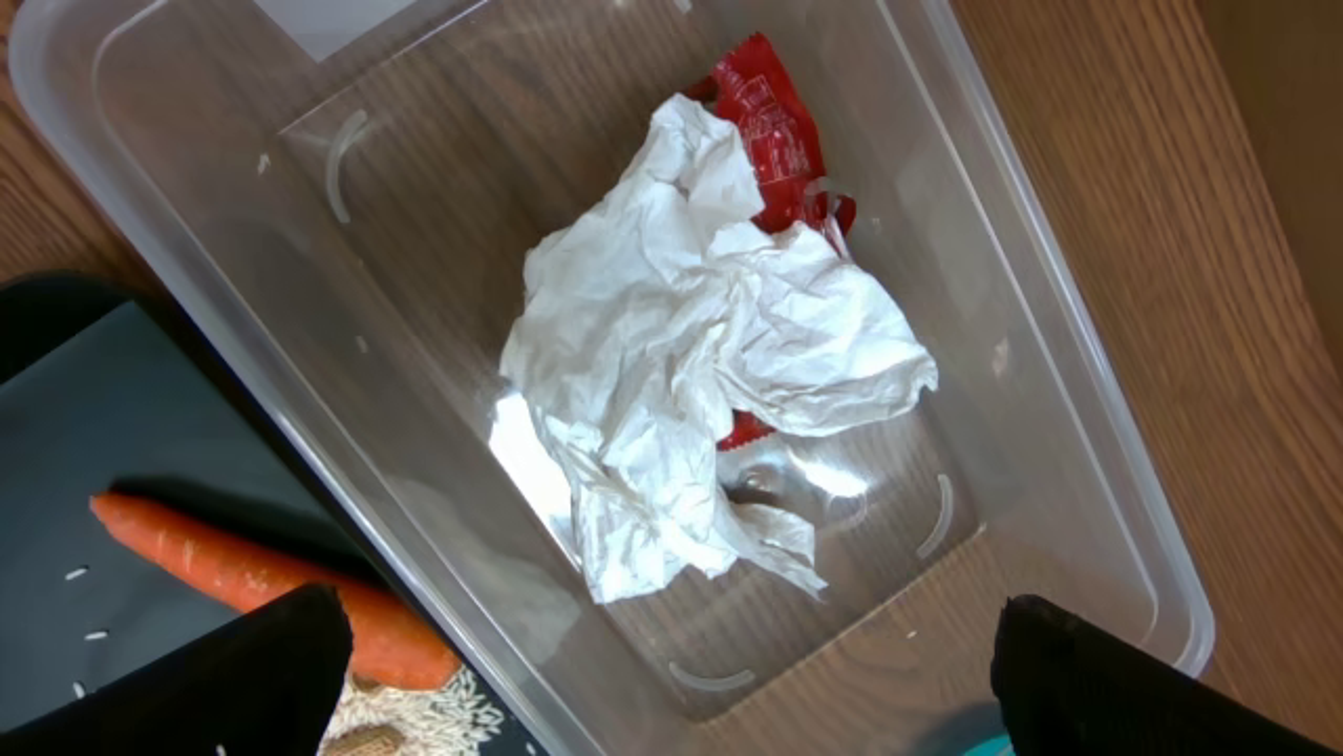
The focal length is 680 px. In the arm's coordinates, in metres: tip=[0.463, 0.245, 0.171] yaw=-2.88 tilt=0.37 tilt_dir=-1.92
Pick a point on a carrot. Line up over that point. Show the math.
Carrot: at (231, 568)
Spot straight below the gripper: (585, 417)
Offset right in the image: about -0.119 m
Offset up in the image: about -0.052 m
Image right, in the arm's axes = (cos(yaw), sin(yaw)) = (cos(-2.88), sin(-2.88)) = (-0.966, -0.259)
Image up, in the arm's axes = (-sin(yaw), cos(yaw)) = (0.259, -0.966)
Move = offset right * image right + offset up * image up = -0.119 * (-0.966, -0.259) + (-0.052) * (0.259, -0.966) = (0.101, 0.081) m
Goal = tip + move = (0.463, 0.245) + (0.101, 0.081) = (0.564, 0.326) m
Distance to move = sqrt(0.101^2 + 0.081^2) = 0.129 m
Lined up before moving (within 0.02 m)? 0.129 >= 0.02, so no
